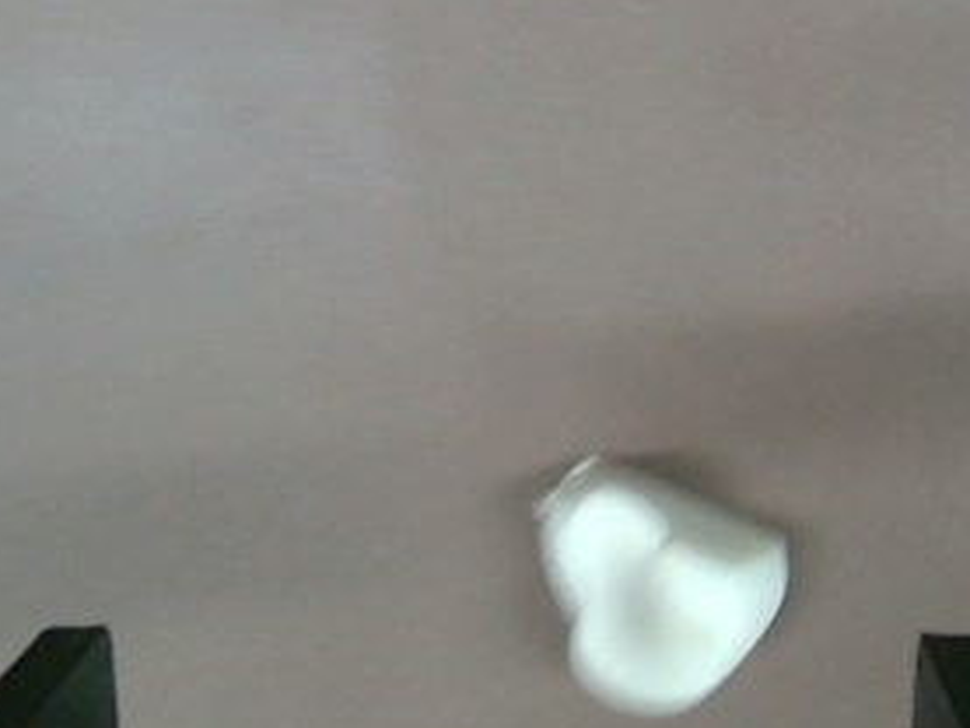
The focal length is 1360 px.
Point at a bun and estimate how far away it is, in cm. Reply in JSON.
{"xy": [660, 579], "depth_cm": 32.3}
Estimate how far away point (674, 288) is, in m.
0.343
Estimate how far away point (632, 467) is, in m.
0.348
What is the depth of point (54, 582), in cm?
35.8
